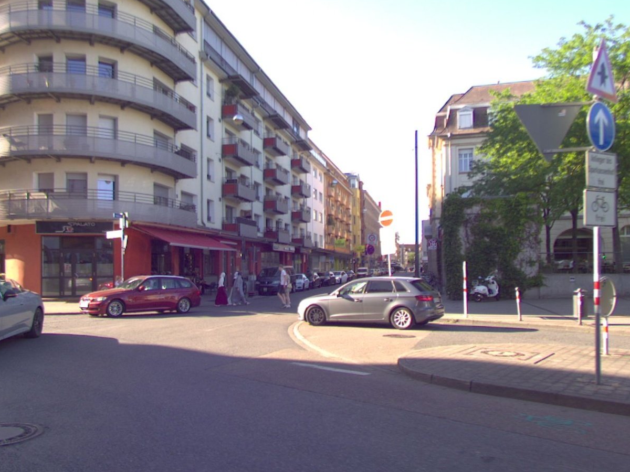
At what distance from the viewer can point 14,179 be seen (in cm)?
2454

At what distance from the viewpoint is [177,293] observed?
1884 centimetres

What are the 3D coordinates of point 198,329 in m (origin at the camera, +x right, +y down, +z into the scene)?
(-3.00, 2.32, 13.17)

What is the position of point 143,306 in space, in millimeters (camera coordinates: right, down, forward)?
(-5960, 2385, 17723)

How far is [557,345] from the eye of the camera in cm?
966

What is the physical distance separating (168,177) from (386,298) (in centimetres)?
1892

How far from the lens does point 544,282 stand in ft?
85.5

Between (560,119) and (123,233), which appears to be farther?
(123,233)

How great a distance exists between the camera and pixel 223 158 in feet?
124

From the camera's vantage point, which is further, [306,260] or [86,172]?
[306,260]

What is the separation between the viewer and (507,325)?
1478 centimetres

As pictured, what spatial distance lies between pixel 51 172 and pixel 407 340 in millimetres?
20448

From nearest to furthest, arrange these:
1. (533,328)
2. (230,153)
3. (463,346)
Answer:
(463,346)
(533,328)
(230,153)

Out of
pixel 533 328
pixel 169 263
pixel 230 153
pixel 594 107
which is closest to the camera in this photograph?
pixel 594 107

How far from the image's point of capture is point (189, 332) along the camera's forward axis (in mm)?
12325

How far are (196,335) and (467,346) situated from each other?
5874mm

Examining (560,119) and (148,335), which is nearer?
(560,119)

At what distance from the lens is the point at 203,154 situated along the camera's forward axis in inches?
1348

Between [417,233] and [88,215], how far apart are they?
71.2ft

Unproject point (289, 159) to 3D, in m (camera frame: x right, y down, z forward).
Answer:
(-2.85, -8.07, 57.11)

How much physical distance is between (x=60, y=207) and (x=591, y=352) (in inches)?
850

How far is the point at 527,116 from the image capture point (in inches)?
272

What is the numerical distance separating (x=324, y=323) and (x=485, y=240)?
46.3 feet
